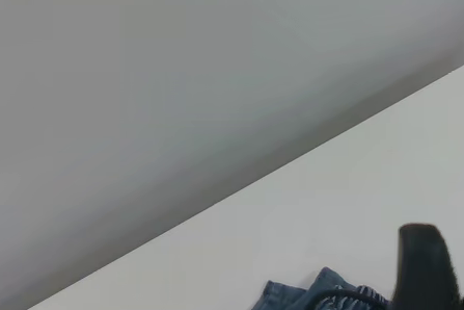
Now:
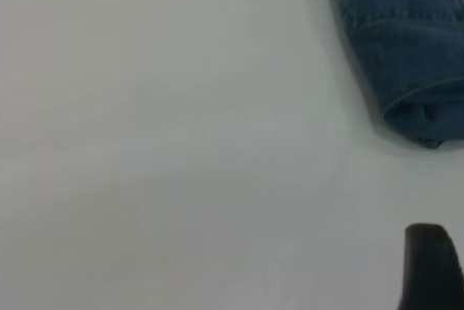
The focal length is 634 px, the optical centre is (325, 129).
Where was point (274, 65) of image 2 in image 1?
out of view
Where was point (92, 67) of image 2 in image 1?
out of view
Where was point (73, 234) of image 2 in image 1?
out of view
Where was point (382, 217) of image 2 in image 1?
out of view
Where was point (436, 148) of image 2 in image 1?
out of view
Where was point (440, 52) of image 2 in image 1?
out of view
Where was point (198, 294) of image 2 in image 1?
out of view
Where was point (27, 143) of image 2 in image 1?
out of view
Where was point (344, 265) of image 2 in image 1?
out of view
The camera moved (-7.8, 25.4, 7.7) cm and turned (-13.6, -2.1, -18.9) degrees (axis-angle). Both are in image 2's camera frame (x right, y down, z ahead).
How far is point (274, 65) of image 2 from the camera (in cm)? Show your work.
Same point in image 1: out of view, so can't triangulate
Depth: about 51.6 cm
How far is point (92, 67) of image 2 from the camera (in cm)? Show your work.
Same point in image 1: out of view, so can't triangulate
Depth: about 48.1 cm
